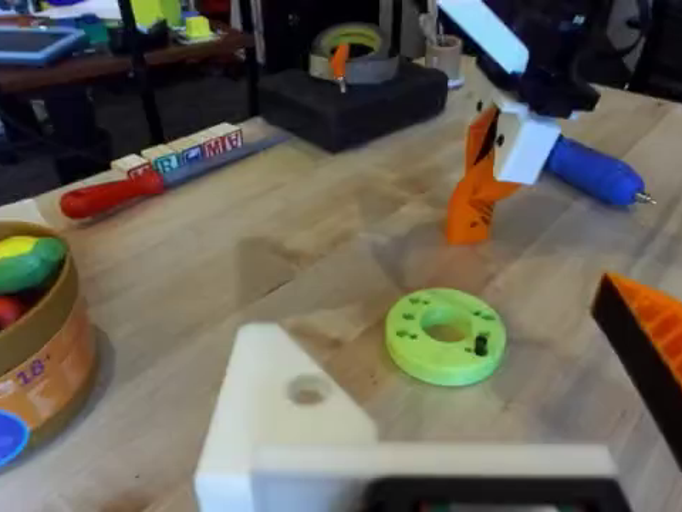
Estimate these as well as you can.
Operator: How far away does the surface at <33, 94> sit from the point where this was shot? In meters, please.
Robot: 1.276 m
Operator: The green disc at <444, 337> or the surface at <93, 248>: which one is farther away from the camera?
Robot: The surface at <93, 248>
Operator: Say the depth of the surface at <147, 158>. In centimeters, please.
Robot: 59.3 cm
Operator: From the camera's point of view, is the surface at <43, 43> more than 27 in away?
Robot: Yes
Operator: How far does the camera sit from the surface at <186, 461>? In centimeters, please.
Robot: 31.8 cm
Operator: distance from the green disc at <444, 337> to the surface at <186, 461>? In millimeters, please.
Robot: 199 mm
